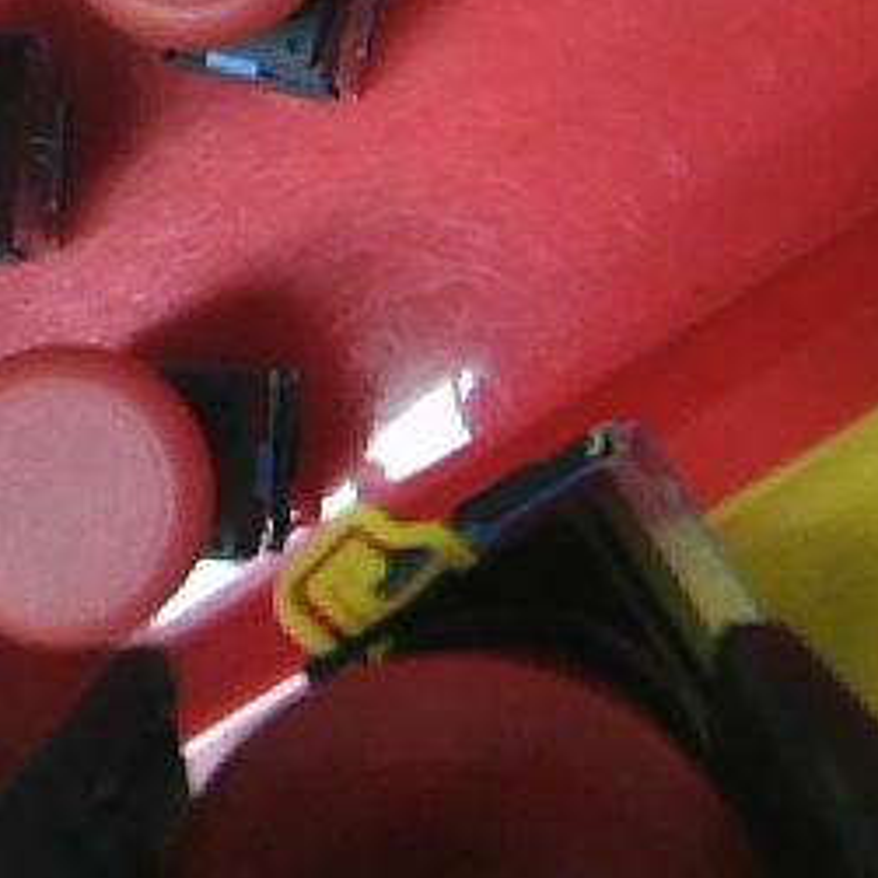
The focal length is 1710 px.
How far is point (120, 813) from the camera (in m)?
0.09
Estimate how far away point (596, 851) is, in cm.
9.0
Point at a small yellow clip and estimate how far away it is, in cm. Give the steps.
Position in the image: (369, 557)
Edges: (282, 617), (436, 521)
Apparent span = sqrt((436 - 282)**2 + (617 - 521)**2) = 181 px
Real span ~ 1.4 cm
Depth = focal length * real span / apparent span = 1710 * 1.4 / 181 = 13.2 cm
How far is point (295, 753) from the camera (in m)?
0.09
